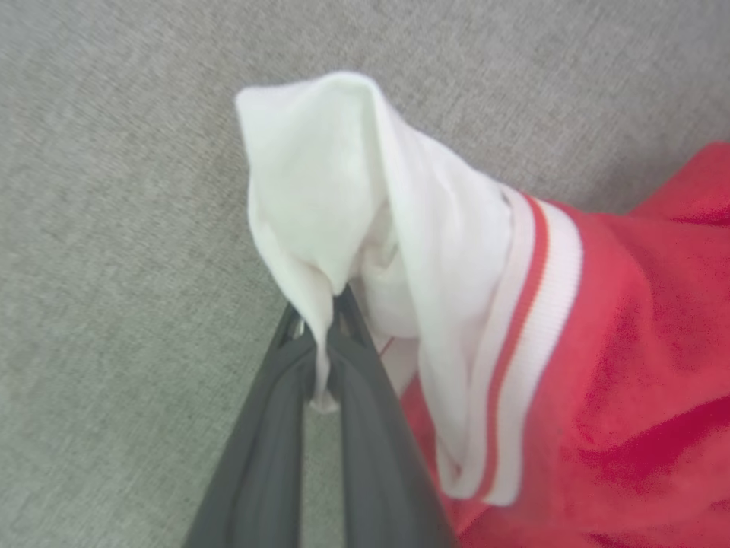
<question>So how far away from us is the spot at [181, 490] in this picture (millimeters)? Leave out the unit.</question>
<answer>116</answer>
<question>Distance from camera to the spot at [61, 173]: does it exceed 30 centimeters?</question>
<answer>No.</answer>
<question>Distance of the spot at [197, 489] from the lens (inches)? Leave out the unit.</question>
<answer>4.6</answer>
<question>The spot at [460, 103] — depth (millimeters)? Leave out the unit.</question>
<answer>121</answer>
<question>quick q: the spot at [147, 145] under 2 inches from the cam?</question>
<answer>No.</answer>
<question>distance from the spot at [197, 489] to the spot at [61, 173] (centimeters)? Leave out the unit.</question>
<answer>11.1</answer>
